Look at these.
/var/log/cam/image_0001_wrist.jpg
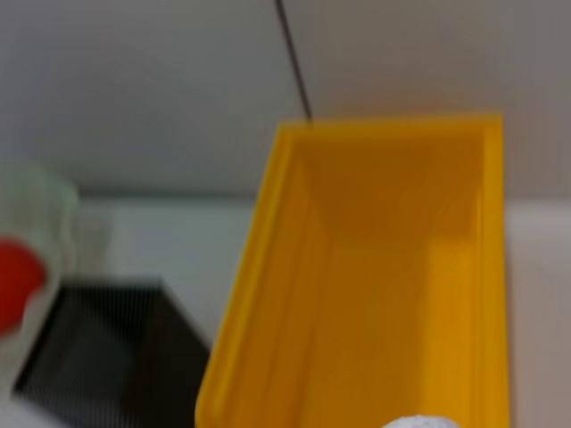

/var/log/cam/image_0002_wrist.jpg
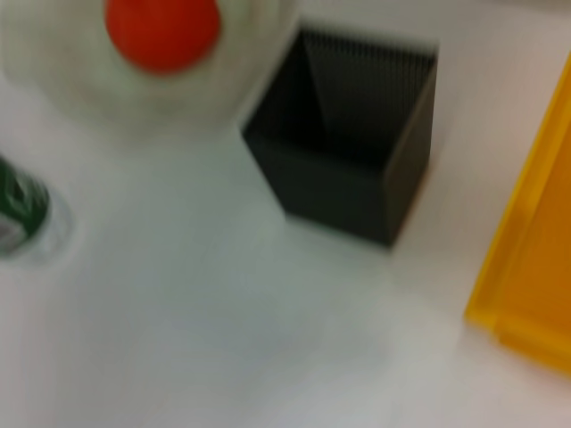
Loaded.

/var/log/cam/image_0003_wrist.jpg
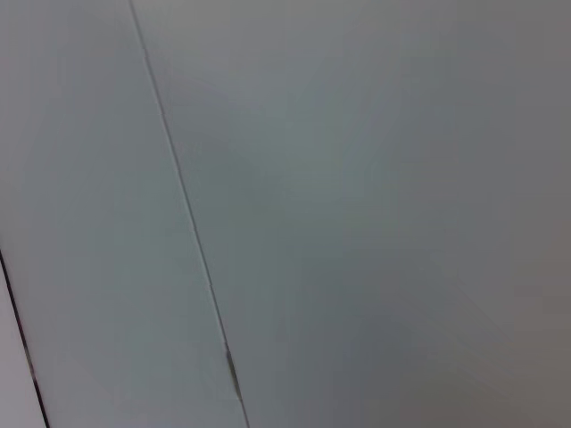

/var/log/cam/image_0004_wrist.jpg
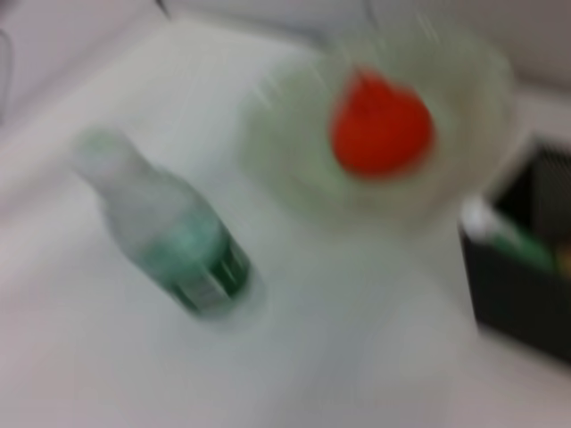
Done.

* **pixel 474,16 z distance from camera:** 0.458 m.
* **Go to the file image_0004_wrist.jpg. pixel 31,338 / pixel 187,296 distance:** 0.186 m.
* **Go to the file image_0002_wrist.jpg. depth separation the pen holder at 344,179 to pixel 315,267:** 0.076 m.
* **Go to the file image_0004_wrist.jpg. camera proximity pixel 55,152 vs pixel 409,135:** Pixel 409,135.
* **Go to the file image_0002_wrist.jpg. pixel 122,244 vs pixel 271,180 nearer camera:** Pixel 271,180.
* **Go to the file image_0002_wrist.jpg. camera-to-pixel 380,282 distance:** 0.319 m.
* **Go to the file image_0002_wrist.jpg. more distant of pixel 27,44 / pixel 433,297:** Pixel 27,44.
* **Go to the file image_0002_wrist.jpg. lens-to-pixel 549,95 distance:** 0.344 m.
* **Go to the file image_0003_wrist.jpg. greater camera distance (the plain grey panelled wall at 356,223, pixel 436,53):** The plain grey panelled wall at 356,223.
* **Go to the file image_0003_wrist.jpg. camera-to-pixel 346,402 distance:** 0.433 m.
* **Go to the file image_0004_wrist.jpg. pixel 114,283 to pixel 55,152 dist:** 0.303 m.
